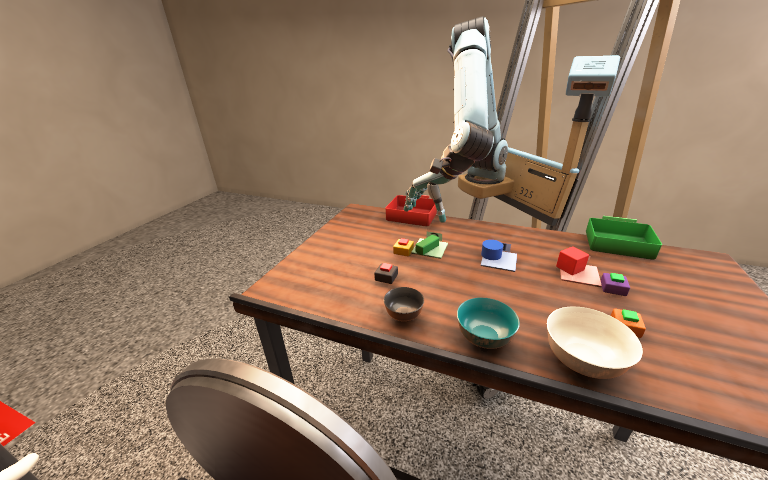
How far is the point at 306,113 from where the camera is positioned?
118.68 inches

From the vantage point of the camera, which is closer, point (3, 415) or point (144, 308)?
point (3, 415)

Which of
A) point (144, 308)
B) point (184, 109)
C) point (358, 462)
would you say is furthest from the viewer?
point (184, 109)

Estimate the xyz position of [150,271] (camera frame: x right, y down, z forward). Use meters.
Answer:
(-1.741, 0.235, 2.469)

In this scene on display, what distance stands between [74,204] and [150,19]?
1.762 meters

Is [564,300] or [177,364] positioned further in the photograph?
[177,364]

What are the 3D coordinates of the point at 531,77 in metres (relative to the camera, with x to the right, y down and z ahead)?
(1.002, -1.103, 2.248)

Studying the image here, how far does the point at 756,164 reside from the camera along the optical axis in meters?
2.028

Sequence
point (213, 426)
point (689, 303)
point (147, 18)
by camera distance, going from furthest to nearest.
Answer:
point (147, 18) → point (689, 303) → point (213, 426)

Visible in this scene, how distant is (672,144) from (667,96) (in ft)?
1.010

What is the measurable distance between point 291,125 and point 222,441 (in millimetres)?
2992

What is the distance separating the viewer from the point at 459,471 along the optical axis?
1.229 m

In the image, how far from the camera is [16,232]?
2373 millimetres

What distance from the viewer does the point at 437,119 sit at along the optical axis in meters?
2.608

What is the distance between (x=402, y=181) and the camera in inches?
117.12

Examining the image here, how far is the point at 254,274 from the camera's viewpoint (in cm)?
238.9

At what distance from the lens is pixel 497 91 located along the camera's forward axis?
2.363 meters

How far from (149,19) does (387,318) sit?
146.95 inches

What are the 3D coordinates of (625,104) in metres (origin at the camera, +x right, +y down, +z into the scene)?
(1.552, -0.871, 2.128)

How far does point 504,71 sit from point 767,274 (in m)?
2.201

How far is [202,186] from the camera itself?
3729 millimetres

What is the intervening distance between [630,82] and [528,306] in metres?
2.109

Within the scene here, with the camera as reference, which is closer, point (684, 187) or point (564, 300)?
point (564, 300)
